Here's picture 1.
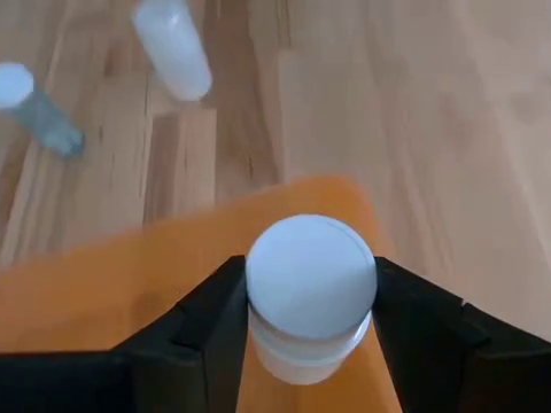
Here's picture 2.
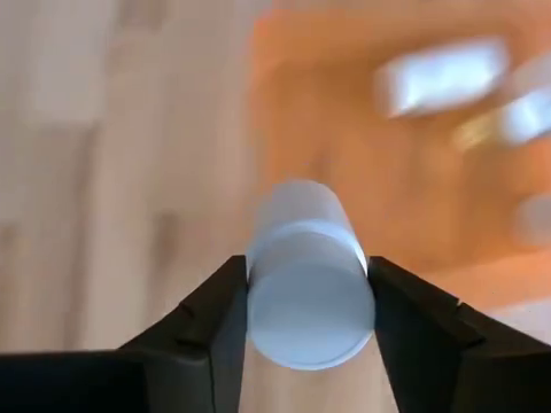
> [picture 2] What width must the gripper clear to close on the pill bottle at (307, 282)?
A gripper closing on the pill bottle at (307, 282) needs an opening of about 0.029 meters.
